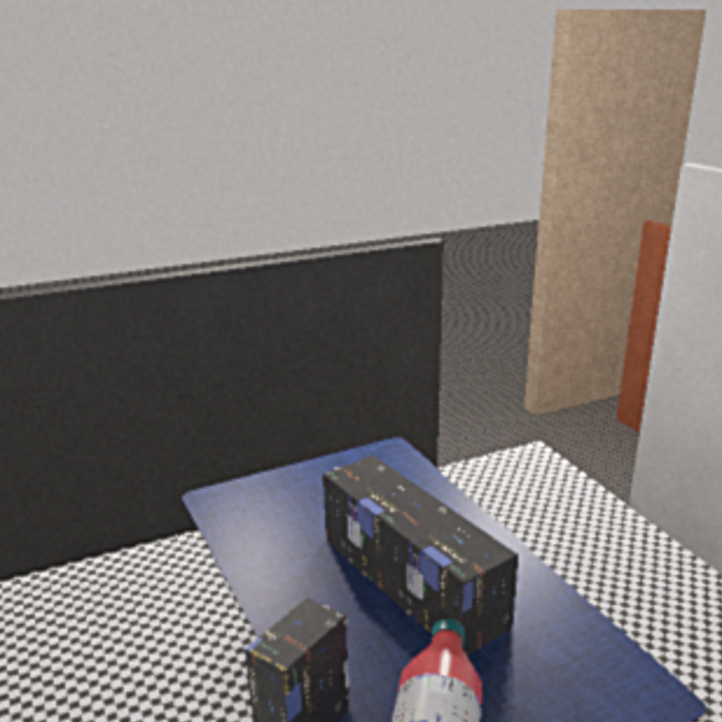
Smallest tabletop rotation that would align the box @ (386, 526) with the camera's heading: 34 deg
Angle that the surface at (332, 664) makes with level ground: 90 deg
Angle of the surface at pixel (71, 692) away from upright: 90 deg
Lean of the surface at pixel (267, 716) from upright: 0 deg
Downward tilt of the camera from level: 23 deg
